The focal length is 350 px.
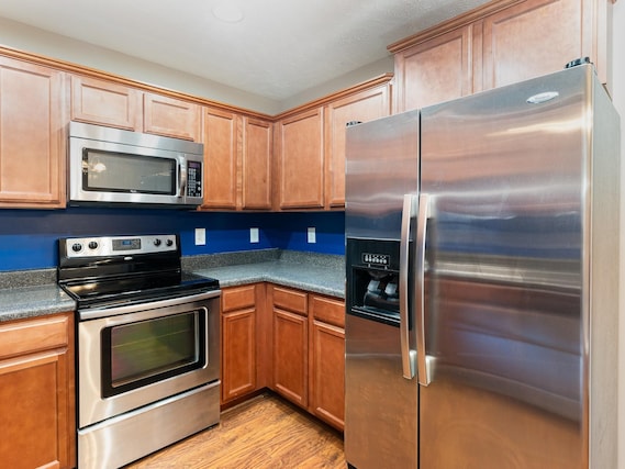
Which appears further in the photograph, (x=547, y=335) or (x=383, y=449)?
(x=383, y=449)

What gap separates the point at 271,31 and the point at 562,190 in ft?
6.00

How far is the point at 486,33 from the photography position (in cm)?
172

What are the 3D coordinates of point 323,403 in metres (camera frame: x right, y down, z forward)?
(0.07, 1.05, 2.19)

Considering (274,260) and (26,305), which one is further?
(274,260)

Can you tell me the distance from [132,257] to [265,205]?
1112 millimetres

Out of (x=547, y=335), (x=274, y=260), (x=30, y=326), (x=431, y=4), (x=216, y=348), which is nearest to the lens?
(x=547, y=335)

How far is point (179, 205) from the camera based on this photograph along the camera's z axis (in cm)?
242

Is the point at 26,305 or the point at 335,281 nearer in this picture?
the point at 26,305

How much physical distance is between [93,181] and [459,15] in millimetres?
2172

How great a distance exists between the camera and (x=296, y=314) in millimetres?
2359

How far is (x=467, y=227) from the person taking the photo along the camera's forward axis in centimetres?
134

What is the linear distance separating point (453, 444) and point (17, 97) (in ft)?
8.84

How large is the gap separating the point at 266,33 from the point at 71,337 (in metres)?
2.05

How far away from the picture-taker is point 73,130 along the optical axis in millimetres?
1925

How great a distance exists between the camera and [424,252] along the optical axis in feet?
4.69

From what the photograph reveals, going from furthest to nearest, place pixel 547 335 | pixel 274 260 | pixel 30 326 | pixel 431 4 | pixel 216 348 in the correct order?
pixel 274 260 → pixel 216 348 → pixel 431 4 → pixel 30 326 → pixel 547 335

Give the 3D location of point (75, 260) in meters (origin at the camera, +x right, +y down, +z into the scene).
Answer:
(-1.53, 0.17, 2.20)

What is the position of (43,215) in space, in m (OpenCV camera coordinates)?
(-1.70, -0.12, 2.15)

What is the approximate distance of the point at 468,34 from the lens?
5.81 feet

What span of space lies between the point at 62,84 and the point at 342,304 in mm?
2050

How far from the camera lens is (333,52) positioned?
8.03 ft

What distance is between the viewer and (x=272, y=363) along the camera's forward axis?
8.44 ft
